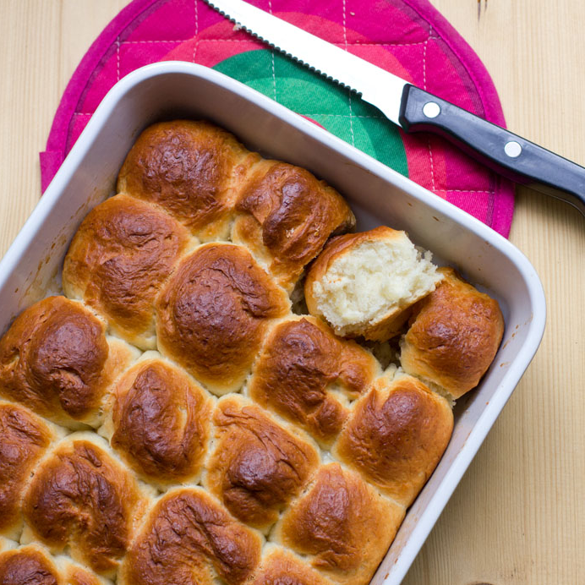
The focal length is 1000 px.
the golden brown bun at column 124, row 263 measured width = 0.058m
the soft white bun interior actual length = 0.054m
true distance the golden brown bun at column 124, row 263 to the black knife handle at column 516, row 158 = 0.188m
